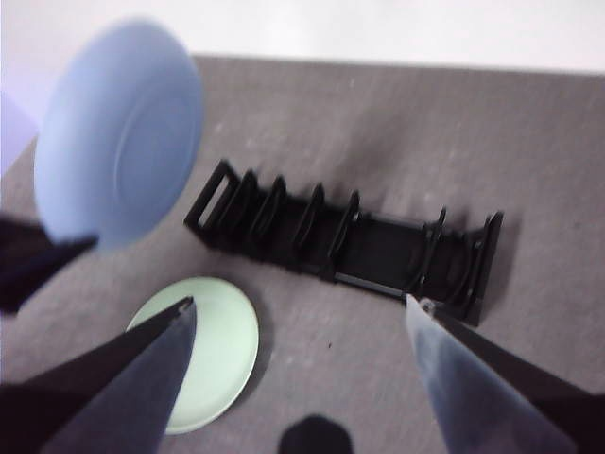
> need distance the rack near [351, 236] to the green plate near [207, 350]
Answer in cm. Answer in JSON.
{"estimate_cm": 25.0}
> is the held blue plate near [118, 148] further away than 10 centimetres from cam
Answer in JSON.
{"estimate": true}
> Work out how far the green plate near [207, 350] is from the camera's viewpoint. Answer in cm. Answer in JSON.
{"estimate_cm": 57.4}
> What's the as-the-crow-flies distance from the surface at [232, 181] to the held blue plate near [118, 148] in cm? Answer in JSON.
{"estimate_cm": 32.4}
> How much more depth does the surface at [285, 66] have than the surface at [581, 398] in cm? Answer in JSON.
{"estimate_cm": 77.9}
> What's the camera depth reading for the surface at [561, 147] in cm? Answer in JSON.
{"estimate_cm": 60.3}
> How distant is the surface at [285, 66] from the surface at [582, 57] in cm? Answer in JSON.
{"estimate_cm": 50.6}
